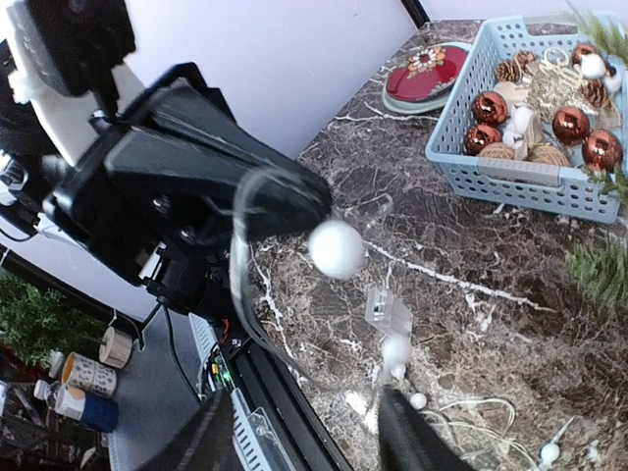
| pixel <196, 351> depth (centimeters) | 52.8 |
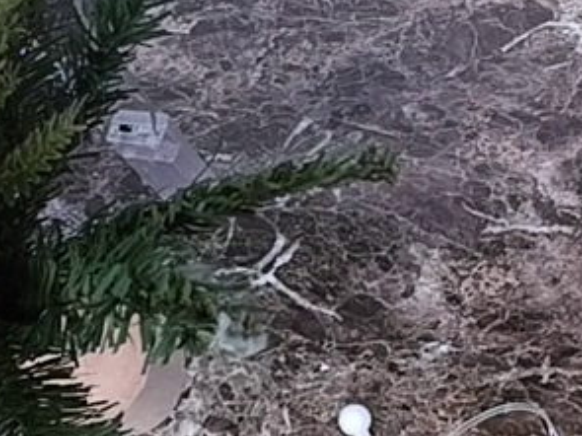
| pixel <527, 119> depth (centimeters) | 36.6 |
